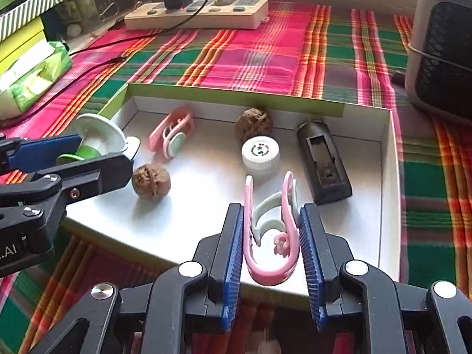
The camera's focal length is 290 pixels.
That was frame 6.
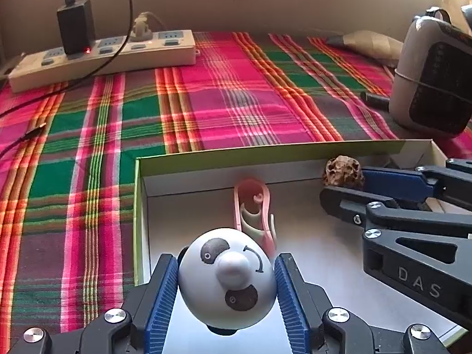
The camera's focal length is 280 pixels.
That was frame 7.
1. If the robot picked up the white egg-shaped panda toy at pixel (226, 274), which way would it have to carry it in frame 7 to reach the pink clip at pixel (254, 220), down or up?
up
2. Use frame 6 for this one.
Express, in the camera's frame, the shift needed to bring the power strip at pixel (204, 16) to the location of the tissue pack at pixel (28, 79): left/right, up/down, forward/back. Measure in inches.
left by 9.1in, down by 4.2in, back by 4.8in
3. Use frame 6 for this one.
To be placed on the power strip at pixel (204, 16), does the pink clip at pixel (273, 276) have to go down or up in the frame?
up
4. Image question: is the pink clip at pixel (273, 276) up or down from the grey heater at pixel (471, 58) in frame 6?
down
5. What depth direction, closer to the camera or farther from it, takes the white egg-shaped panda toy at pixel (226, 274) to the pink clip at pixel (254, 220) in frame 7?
farther
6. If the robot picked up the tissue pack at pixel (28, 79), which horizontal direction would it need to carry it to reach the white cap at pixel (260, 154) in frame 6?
right
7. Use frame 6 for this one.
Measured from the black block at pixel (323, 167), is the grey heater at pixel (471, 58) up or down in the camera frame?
up
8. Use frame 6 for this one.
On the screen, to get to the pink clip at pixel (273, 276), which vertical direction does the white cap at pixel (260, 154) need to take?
down
